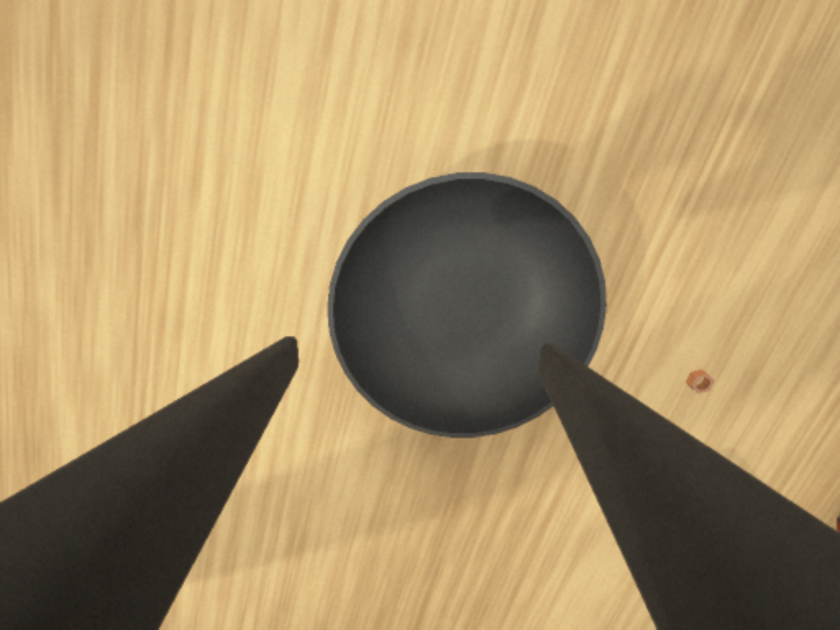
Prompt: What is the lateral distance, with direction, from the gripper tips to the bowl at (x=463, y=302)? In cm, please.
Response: Right by 2.6 cm

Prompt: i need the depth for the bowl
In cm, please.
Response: Approx. 25.8 cm

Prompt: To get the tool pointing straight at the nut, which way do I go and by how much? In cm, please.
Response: Right by 18.5 cm / down by 7.3 cm

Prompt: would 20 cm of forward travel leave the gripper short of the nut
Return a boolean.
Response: False

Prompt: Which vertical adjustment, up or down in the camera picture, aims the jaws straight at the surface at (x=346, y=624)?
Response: Down

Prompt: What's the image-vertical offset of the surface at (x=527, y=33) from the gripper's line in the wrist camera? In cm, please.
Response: Up by 12.7 cm

